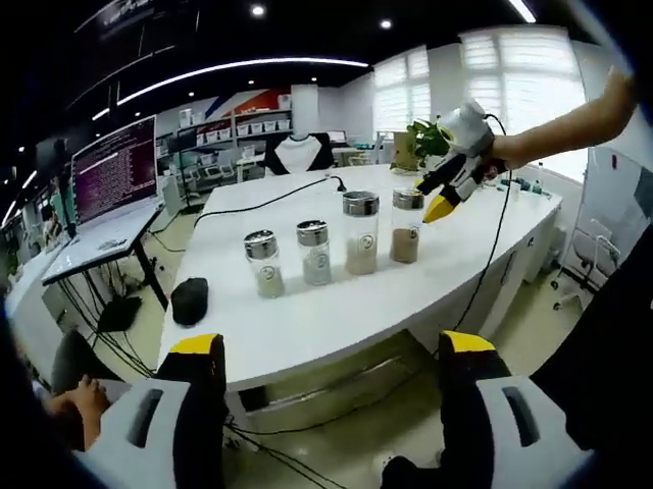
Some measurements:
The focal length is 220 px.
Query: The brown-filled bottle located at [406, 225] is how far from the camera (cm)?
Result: 33.9
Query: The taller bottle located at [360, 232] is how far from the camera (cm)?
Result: 31.3
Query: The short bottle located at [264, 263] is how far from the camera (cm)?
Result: 27.5
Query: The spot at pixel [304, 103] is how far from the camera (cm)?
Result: 449.1
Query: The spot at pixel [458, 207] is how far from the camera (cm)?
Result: 63.8
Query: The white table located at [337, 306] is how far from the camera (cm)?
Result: 28.5
